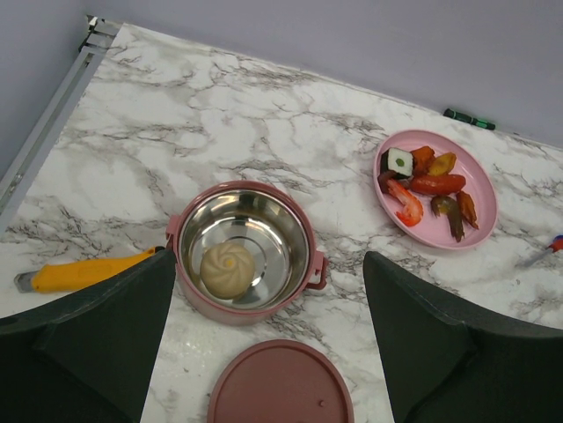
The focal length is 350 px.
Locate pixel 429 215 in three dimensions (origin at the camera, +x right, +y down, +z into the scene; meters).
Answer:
(0.211, 0.000, 0.498)

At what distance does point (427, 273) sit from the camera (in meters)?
0.460

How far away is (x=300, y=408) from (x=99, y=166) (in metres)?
0.358

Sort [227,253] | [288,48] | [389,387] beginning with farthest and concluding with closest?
[288,48]
[227,253]
[389,387]

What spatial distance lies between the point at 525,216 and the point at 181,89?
0.572 m

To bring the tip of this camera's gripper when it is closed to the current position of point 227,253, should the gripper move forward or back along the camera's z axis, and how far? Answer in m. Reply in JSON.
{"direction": "forward", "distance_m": 0.215}

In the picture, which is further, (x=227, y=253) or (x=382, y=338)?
(x=227, y=253)

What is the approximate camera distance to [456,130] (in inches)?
23.70

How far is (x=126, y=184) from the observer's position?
41.6 centimetres

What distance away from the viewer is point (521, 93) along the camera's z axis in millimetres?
570

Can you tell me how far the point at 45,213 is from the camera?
37.9cm

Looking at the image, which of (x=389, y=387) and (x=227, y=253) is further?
(x=227, y=253)

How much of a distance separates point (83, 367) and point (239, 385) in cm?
29.8

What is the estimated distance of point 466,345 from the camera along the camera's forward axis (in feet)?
0.218

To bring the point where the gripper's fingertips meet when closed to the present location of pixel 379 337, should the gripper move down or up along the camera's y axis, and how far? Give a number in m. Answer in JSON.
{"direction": "down", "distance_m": 0.026}

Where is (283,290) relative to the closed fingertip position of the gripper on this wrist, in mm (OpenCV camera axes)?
(6, 64, 234)

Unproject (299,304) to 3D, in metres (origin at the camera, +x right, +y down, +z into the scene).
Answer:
(0.018, 0.103, 0.402)

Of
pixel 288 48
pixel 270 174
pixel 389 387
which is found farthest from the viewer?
pixel 288 48

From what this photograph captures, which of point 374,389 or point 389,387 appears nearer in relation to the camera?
point 389,387

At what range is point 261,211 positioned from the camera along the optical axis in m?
0.404

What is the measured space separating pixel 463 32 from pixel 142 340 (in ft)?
1.894

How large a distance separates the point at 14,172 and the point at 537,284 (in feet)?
2.342

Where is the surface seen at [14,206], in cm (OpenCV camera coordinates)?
(-30.1, -1.0, 38.0)

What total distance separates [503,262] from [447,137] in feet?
0.730

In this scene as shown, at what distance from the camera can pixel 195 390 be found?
0.339m

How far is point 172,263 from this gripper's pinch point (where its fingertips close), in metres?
0.042

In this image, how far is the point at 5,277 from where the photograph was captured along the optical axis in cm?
34.3
